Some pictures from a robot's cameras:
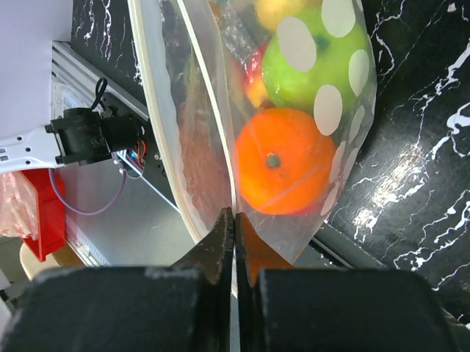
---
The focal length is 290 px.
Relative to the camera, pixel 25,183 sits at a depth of 74 cm.
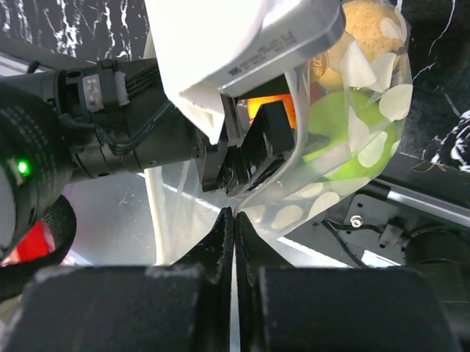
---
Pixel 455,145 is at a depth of 27 cm.
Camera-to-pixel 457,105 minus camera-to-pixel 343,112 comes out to 8 cm.
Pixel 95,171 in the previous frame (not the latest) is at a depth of 68 cm.
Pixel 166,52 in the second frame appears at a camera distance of 8 cm.
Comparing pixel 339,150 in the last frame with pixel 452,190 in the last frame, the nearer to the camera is pixel 339,150 in the last frame.
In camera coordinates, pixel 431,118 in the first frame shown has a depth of 28 cm.
